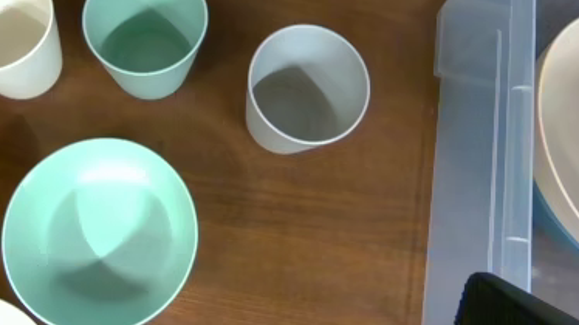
From the camera's view, to which side is the gripper displaced from the white cup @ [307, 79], left or right?
Left

If the gripper moved sideways into the white cup, which side of the gripper, right or left, would lead into the contact, as the camera sees it?
Right

